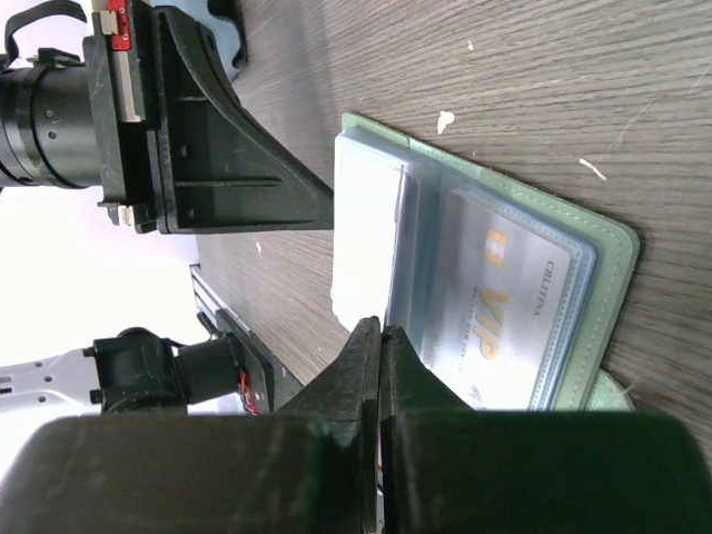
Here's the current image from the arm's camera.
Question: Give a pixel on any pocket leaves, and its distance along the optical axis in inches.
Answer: (365,246), 8.0 inches

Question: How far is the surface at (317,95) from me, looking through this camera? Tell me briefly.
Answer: I'd estimate 10.4 inches.

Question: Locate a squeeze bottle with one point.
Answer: This photo doesn't show any squeeze bottle.

